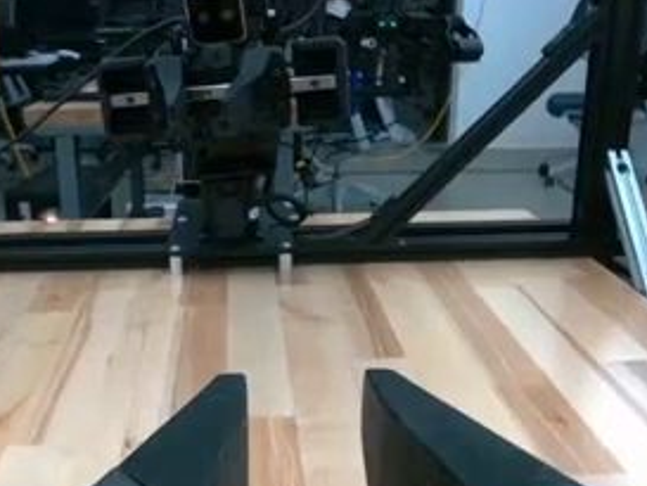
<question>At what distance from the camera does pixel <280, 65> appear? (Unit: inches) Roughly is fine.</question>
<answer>22 inches</answer>
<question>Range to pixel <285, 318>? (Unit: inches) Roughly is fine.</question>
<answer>25 inches</answer>
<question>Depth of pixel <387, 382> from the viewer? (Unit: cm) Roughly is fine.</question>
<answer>10 centimetres</answer>
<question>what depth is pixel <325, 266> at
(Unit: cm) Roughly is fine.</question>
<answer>76 centimetres</answer>
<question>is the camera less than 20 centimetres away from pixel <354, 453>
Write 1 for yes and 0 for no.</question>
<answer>0</answer>
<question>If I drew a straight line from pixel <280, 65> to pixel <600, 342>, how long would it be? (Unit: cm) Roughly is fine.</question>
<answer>32 centimetres</answer>
